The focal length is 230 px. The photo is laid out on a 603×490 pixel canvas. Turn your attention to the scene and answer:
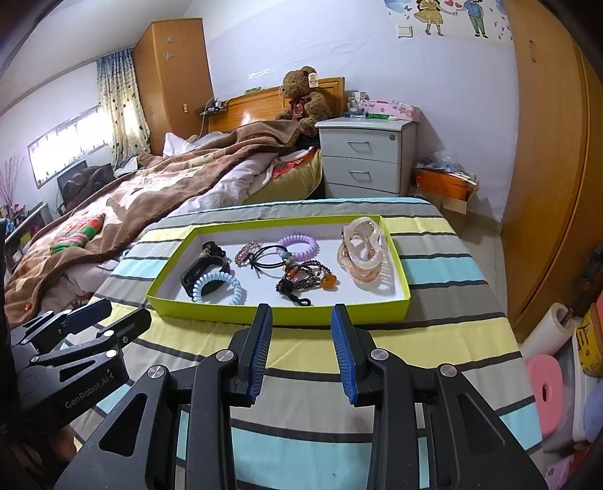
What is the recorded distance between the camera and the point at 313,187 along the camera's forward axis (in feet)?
3.601

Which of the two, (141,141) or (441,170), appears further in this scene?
(141,141)

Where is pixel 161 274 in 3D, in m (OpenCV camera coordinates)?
(-0.174, 0.026, 0.254)

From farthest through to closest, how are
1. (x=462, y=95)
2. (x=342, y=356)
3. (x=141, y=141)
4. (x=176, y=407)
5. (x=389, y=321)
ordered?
(x=141, y=141) → (x=462, y=95) → (x=389, y=321) → (x=342, y=356) → (x=176, y=407)

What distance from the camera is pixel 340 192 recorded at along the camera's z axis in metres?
1.111

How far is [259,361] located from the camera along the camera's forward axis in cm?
8.1

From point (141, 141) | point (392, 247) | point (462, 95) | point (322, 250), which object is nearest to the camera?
point (392, 247)

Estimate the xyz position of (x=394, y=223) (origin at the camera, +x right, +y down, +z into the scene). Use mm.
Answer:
(146, -46, 336)

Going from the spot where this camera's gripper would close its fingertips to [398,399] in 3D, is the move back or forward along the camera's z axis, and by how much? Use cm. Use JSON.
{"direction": "back", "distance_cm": 7.5}

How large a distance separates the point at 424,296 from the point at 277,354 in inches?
6.34

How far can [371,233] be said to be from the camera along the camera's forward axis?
26.1 centimetres

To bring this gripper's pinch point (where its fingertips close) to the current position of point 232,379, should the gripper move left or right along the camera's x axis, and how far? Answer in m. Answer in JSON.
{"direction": "left", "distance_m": 0.025}

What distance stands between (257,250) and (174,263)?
0.118 m

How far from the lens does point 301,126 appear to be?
41.12 inches

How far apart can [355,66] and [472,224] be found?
1218 mm

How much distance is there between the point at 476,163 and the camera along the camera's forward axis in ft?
3.141

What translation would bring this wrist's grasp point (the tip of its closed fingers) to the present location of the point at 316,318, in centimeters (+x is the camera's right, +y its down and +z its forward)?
(1.4, 2.2, 7.3)

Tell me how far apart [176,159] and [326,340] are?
1.574m

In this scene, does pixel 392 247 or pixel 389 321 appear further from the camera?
pixel 392 247

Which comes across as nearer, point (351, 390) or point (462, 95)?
point (351, 390)

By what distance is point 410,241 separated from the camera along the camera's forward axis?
296 mm

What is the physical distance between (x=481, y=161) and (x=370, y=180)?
0.731 meters

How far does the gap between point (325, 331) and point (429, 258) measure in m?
0.166

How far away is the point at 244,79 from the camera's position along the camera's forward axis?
1.556 m

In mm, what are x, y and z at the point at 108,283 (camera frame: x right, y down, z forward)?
(-334, 53, 301)

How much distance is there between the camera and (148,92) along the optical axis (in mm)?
1592

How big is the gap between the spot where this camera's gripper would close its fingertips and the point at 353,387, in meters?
0.064
